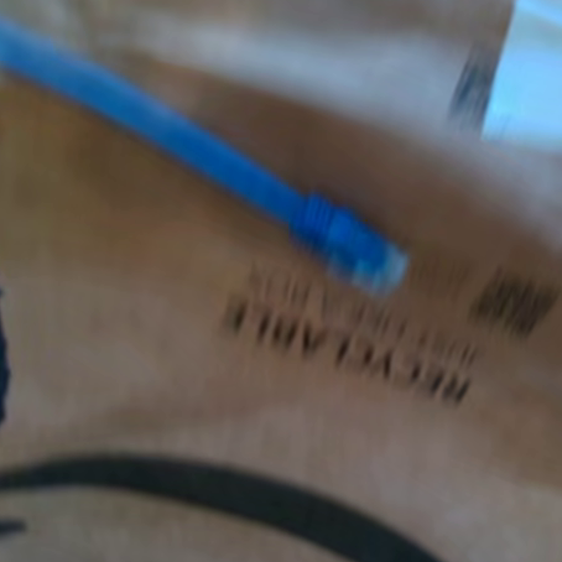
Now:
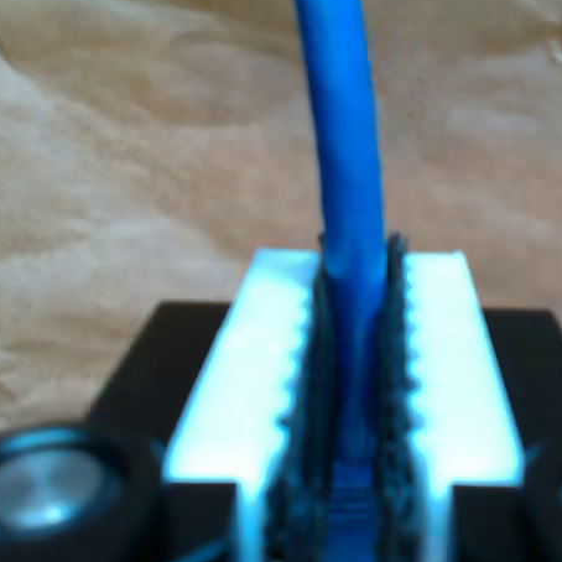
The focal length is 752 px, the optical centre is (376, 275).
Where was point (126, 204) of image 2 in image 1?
out of view
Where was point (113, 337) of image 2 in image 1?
out of view
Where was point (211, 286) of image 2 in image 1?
out of view
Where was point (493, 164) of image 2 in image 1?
out of view
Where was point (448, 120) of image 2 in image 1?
out of view
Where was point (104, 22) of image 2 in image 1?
out of view
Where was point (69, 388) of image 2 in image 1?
out of view
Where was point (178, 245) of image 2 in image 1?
out of view
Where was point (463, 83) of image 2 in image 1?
out of view
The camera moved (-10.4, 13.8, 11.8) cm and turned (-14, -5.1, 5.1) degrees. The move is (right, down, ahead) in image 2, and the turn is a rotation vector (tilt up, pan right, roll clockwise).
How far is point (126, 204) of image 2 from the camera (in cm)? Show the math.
Match in image 1: out of view, so can't triangulate
Depth ≈ 26.2 cm
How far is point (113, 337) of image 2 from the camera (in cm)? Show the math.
Match in image 1: out of view, so can't triangulate
Depth ≈ 28.3 cm
